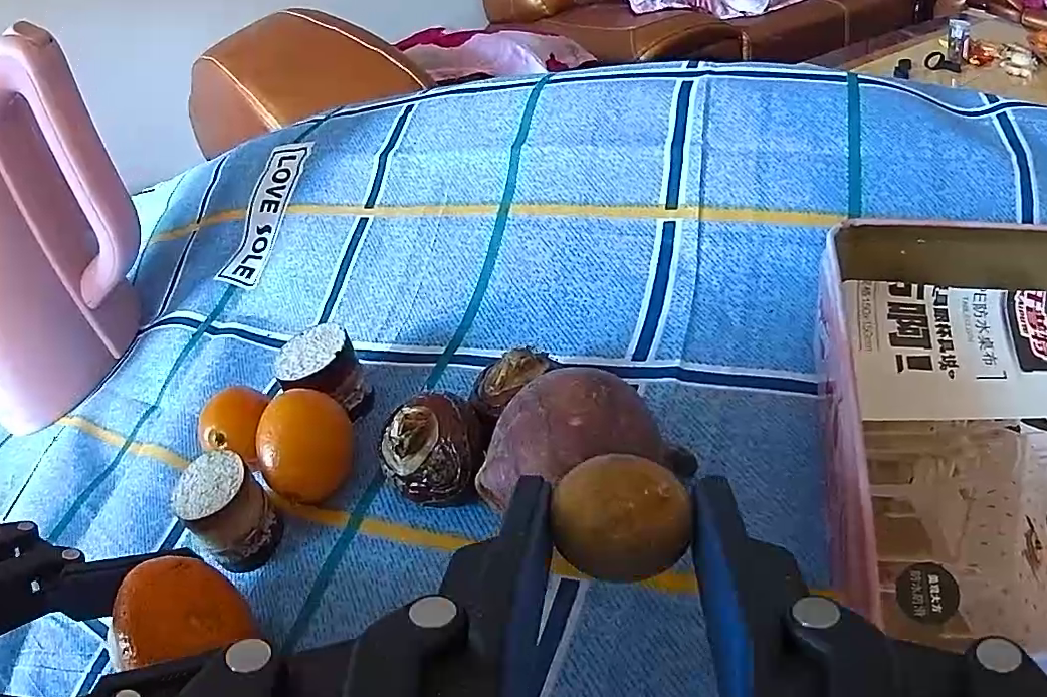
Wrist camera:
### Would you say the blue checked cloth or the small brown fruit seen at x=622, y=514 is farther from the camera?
the blue checked cloth

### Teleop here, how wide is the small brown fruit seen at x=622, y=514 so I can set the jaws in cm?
about 2.6 centimetres

